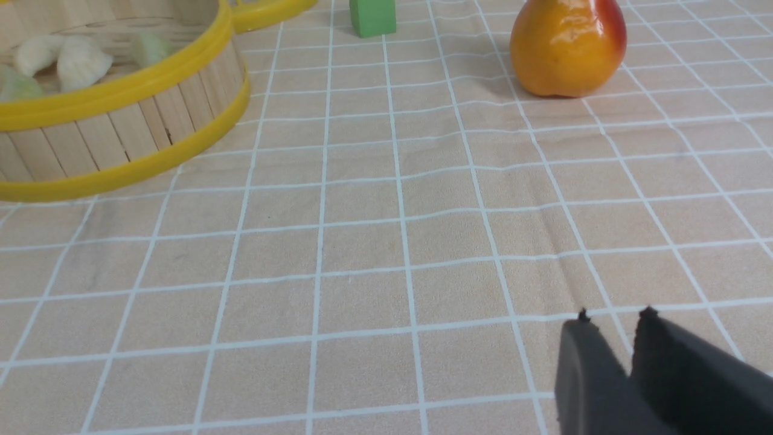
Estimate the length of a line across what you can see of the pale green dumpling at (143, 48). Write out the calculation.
Actual span ≈ 2.7 cm
Endpoints: (132, 55), (163, 39)
Apparent span = √((163 − 132)² + (55 − 39)²) = 35 px
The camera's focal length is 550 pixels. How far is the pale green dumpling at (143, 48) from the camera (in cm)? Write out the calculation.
Distance = focal length × actual span / apparent span = 550 × 2.7 / 35 = 42.4 cm
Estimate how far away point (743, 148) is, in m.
0.350
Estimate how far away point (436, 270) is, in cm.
29.2
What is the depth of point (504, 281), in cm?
28.5
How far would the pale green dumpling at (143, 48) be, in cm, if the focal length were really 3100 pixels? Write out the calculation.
Distance = focal length × actual span / apparent span = 3100 × 2.7 / 35 = 239.1 cm
